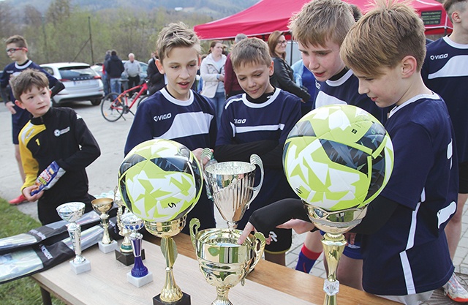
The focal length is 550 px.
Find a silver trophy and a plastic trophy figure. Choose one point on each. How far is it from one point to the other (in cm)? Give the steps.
Silver trophy: at (232, 186), depth ≈ 147.2 cm
Plastic trophy figure: at (123, 232), depth ≈ 184.0 cm
Difference across the image ≈ 40.7 cm
Depth difference = 184.0 - 147.2 = 36.8 cm
Distance = sqrt(difference across the image^2 + depth difference^2) = sqrt(40.7^2 + 36.8^2) = 54.9 cm
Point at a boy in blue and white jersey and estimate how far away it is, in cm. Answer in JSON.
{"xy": [260, 130], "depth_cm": 218.7}
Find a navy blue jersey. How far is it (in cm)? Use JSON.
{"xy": [417, 201], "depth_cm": 138.2}
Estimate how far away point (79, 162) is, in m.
2.455
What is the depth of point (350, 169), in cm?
121.9
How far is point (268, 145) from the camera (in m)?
2.125
